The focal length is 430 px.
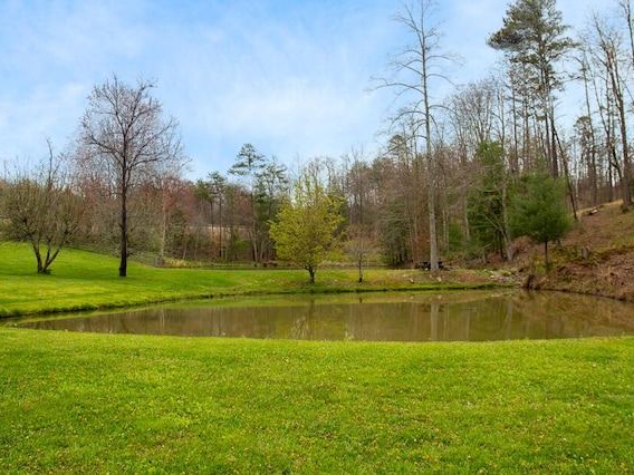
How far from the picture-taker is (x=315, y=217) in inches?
1008

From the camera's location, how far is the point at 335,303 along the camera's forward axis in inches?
776

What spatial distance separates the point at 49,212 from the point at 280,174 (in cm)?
3164

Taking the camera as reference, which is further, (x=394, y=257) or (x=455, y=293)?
(x=394, y=257)

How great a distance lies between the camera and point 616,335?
11.4 metres

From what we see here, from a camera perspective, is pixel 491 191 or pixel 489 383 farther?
pixel 491 191

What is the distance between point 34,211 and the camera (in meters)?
22.4

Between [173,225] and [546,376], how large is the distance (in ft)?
151

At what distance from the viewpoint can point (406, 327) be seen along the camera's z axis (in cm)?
1357

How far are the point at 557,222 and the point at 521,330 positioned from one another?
15.2m

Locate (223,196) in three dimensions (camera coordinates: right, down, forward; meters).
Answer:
(-13.52, -5.91, 63.13)

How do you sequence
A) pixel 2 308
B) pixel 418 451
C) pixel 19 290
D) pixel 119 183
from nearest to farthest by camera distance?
pixel 418 451 → pixel 2 308 → pixel 19 290 → pixel 119 183

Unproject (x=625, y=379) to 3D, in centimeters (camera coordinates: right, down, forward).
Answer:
(454, 209, 629)

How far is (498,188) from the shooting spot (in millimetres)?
31437

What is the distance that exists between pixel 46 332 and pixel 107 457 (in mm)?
7095

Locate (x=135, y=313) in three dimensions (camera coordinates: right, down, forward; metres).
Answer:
(-6.83, 2.88, 16.42)

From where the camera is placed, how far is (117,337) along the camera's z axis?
9.84m

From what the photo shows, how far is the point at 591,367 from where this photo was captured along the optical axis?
6.88 m

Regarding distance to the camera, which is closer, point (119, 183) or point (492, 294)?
point (492, 294)

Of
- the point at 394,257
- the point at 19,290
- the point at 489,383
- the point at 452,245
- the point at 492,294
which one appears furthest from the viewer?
the point at 394,257

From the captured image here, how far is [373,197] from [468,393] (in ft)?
164

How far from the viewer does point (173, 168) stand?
38988 millimetres

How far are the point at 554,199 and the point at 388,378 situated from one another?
23.1 m
